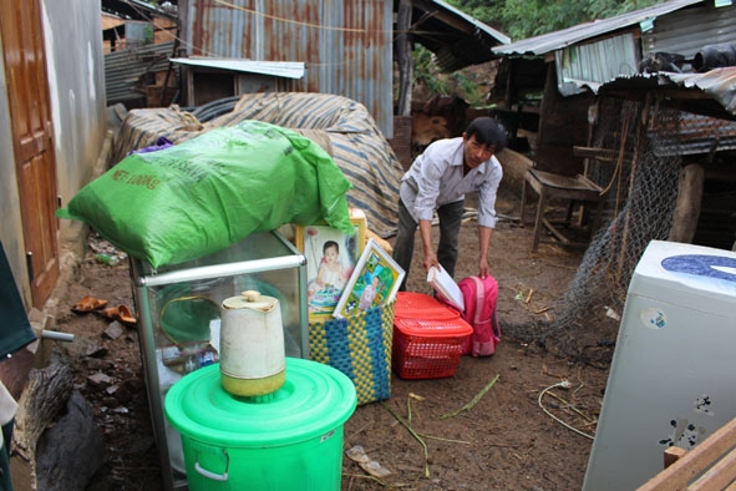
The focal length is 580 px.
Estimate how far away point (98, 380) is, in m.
3.437
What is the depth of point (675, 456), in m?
1.797
